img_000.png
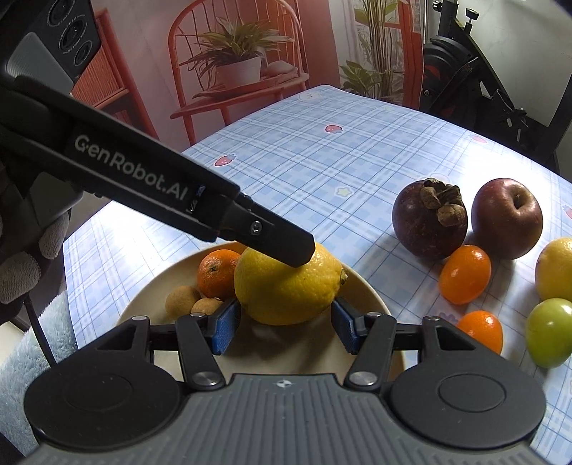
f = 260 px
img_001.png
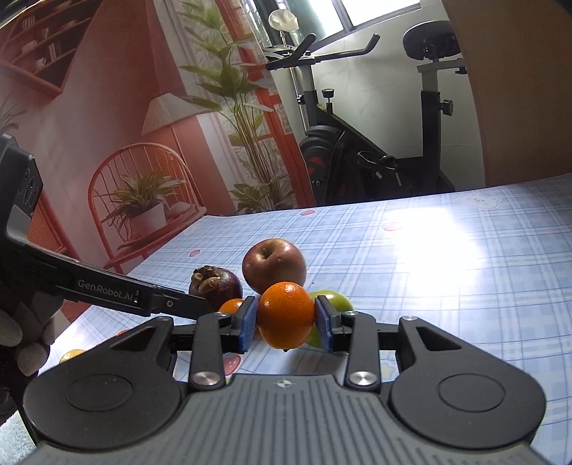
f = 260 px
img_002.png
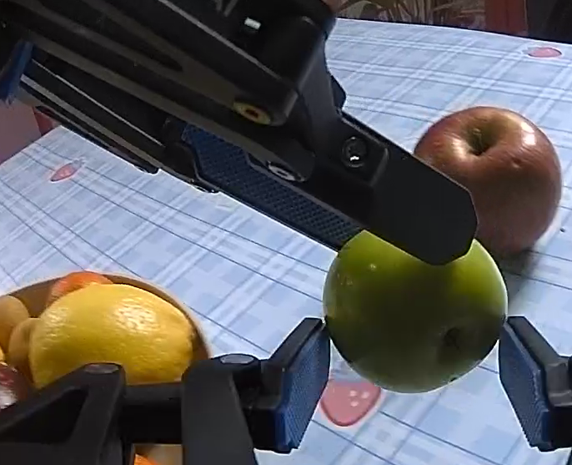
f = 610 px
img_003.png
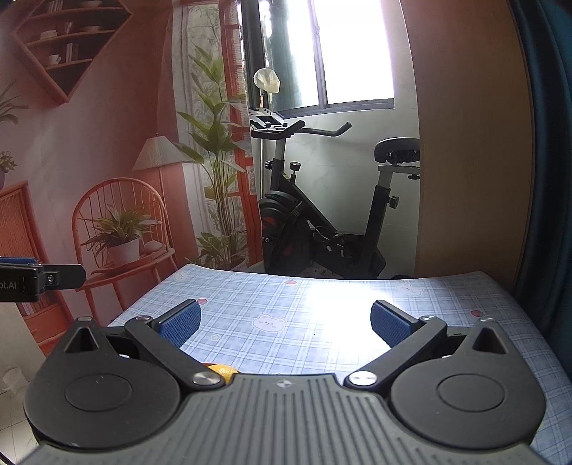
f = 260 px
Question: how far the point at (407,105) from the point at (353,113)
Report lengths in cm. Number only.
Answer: 30.1

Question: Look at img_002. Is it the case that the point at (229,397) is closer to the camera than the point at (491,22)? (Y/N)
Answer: Y

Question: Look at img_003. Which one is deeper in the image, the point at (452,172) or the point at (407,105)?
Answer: point at (407,105)

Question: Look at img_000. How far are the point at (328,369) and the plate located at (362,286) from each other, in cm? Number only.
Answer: 5.6

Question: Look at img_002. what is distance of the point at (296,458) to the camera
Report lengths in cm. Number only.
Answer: 21.3

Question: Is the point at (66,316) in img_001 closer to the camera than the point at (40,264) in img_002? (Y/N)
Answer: N

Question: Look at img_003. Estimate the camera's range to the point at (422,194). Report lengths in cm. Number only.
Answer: 63.2

